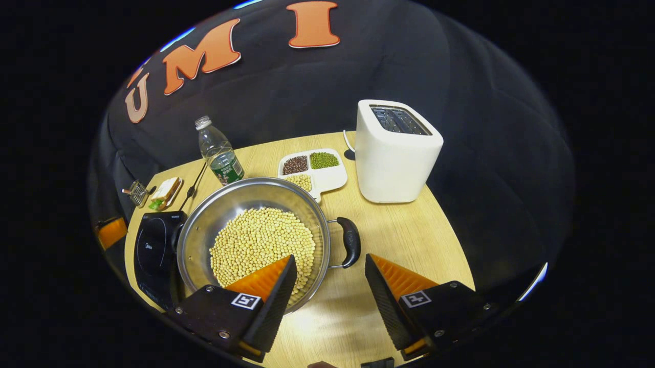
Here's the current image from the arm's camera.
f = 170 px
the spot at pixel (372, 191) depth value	0.276 m
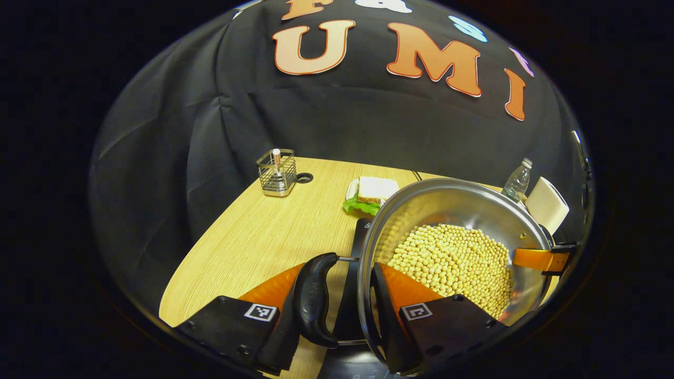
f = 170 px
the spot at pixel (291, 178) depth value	0.456 m
